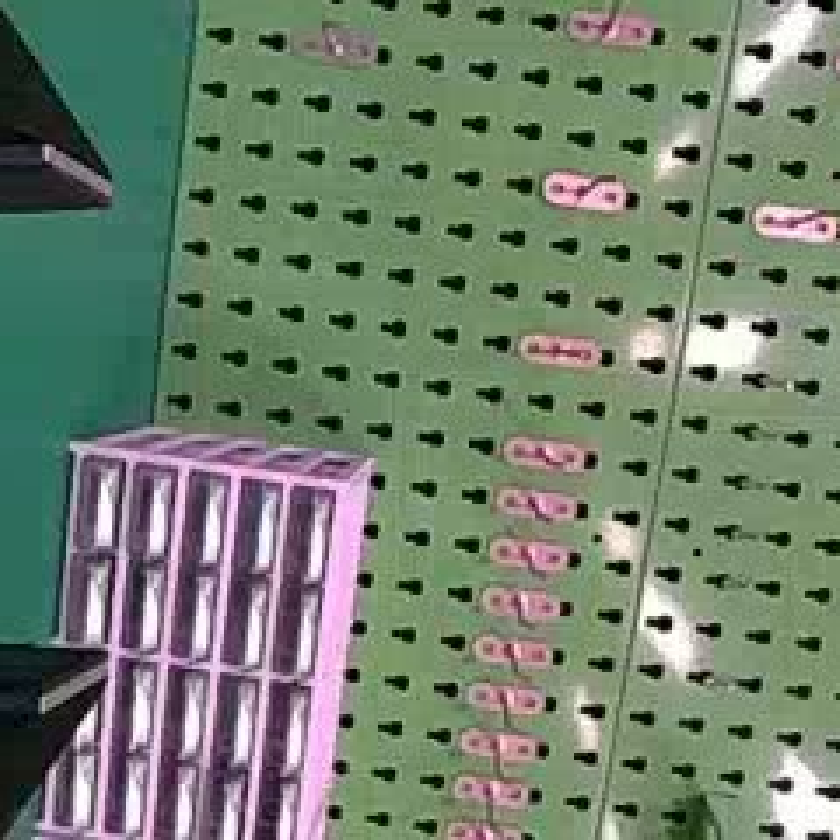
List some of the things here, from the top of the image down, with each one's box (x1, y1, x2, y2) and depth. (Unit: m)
pink pegboard hook: [294, 21, 378, 70]; 0.701 m
pink pegboard hook: [542, 172, 634, 214]; 0.705 m
pink pegboard hook: [518, 336, 602, 371]; 0.723 m
pink pegboard hook: [504, 438, 595, 472]; 0.732 m
pink pegboard hook: [497, 486, 581, 525]; 0.737 m
pink pegboard hook: [490, 536, 570, 574]; 0.744 m
pink pegboard hook: [480, 588, 564, 626]; 0.746 m
pink pegboard hook: [472, 634, 553, 668]; 0.752 m
pink pegboard hook: [466, 682, 546, 718]; 0.755 m
pink pegboard hook: [458, 728, 539, 763]; 0.760 m
pink pegboard hook: [455, 774, 532, 808]; 0.766 m

